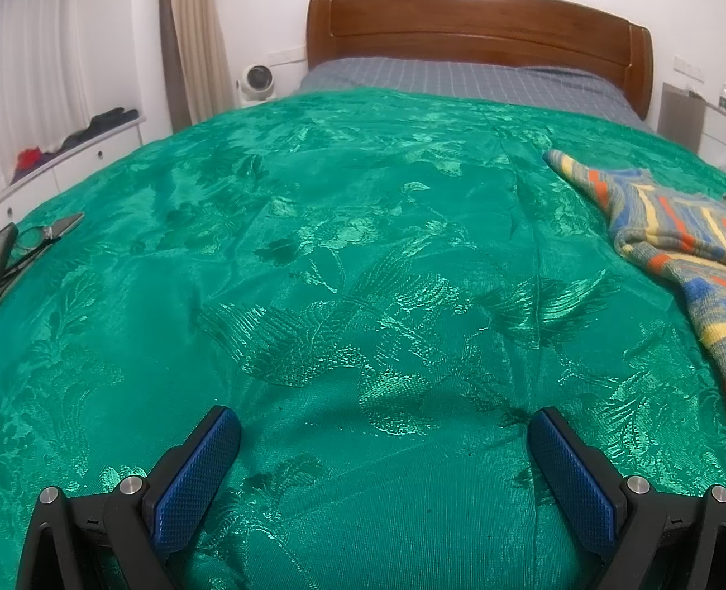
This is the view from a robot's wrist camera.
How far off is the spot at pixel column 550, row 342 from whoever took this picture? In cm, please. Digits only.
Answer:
10.6
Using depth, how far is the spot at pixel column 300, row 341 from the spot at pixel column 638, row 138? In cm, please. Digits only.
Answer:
87.0
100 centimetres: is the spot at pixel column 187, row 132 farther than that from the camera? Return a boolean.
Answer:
False
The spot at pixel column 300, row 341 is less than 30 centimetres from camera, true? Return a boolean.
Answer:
True
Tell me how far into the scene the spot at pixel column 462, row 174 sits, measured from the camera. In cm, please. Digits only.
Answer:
24.2
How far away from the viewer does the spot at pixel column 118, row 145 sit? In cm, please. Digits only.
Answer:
138.4
